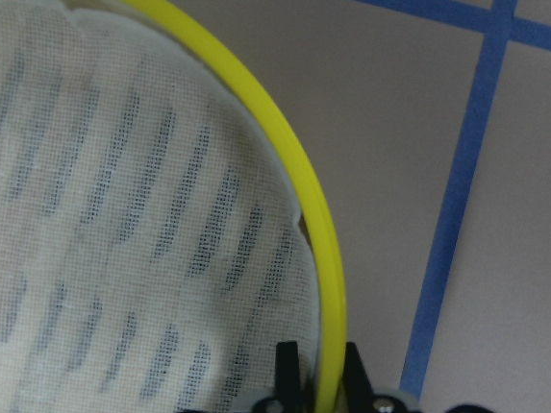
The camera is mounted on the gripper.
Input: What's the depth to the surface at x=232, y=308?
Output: Depth: 6.5 in.
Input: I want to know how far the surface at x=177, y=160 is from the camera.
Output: Close to 6.4 in.
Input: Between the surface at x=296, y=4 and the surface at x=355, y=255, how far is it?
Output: 4.1 in
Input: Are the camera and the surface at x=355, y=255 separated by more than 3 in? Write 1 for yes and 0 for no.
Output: 1
